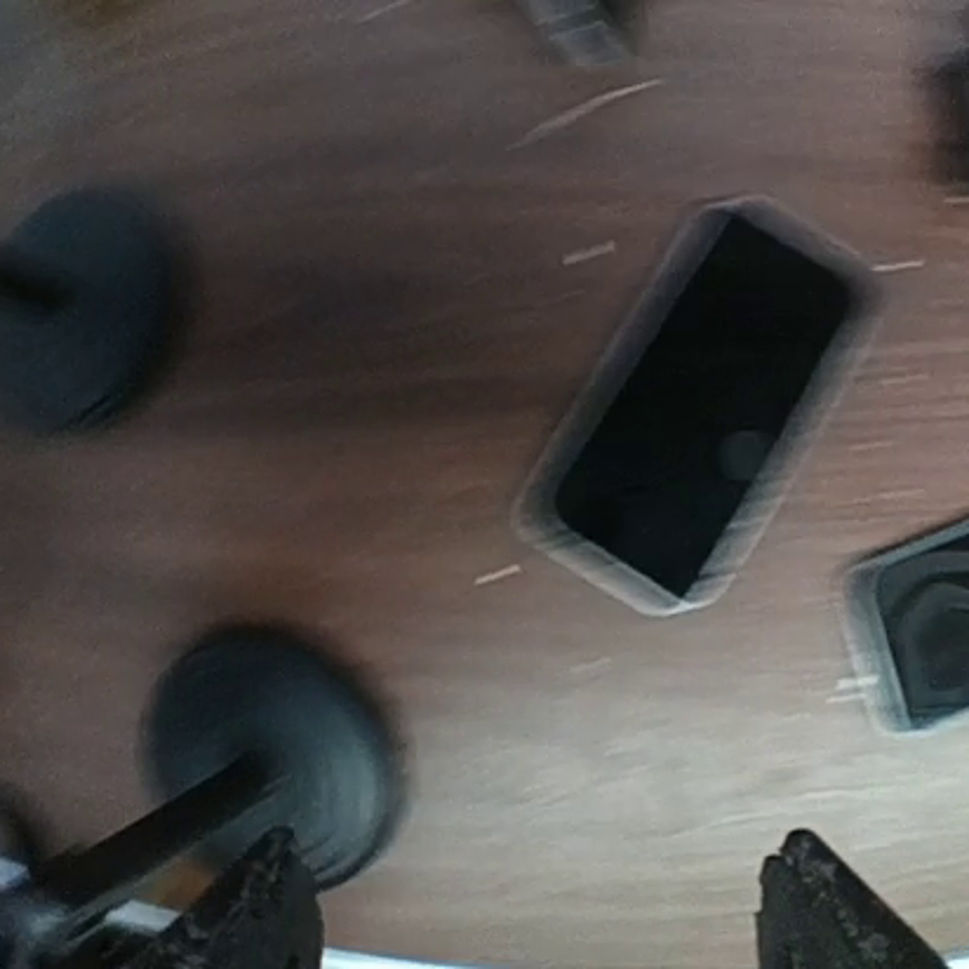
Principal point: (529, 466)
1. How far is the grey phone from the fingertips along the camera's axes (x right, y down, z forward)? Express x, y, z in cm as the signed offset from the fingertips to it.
(6.0, -7.4, 18.9)
